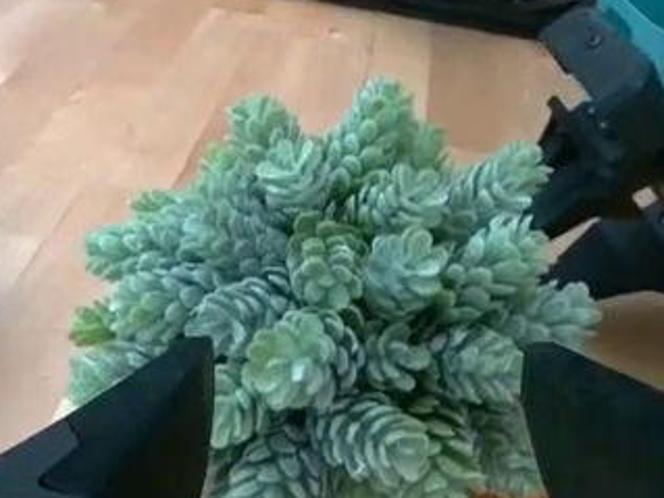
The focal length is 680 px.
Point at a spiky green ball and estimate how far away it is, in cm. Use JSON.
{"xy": [342, 257], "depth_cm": 15.5}
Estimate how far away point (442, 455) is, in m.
0.159
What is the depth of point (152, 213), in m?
0.200
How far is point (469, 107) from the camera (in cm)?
49.0
